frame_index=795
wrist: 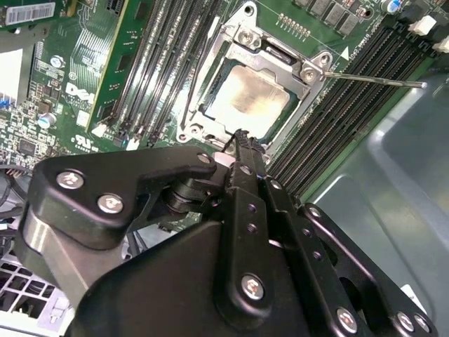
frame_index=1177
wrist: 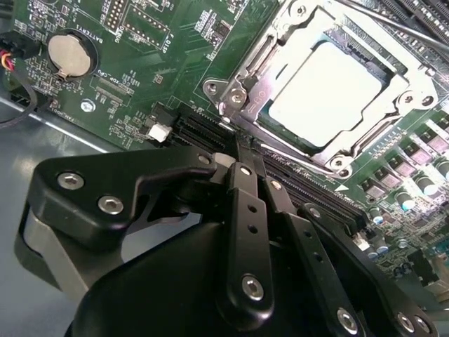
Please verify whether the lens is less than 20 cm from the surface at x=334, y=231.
Yes.

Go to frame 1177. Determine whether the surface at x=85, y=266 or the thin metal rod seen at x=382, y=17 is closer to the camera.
surface at x=85, y=266

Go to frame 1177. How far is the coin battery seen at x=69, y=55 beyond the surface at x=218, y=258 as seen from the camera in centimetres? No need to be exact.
6

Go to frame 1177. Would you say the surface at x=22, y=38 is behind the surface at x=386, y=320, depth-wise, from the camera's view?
Yes.

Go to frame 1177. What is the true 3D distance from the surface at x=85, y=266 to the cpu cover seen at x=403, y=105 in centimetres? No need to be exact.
15

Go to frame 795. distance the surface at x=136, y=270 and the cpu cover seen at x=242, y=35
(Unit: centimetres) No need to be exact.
15

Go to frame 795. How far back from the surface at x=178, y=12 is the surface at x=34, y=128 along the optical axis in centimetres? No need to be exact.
5

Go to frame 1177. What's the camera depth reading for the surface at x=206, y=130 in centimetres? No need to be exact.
15

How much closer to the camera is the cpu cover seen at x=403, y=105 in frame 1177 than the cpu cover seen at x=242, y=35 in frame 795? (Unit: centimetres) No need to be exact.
3

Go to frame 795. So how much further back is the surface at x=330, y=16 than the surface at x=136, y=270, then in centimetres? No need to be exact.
10

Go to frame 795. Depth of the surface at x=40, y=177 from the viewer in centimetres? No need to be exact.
7

